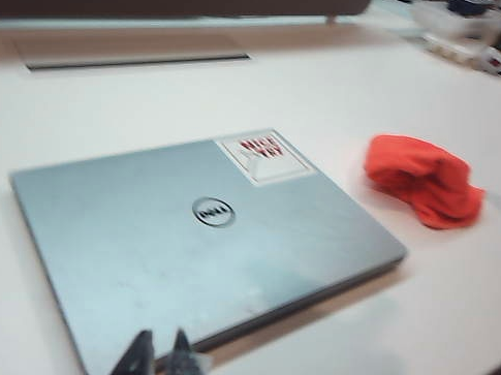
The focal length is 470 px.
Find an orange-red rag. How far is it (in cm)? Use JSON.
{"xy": [412, 169], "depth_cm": 52.7}
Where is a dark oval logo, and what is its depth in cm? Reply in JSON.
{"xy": [213, 212], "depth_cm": 45.8}
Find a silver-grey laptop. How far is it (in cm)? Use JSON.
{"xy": [211, 238], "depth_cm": 42.9}
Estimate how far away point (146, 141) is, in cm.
56.8
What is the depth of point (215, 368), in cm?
34.9
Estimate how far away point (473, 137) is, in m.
0.742
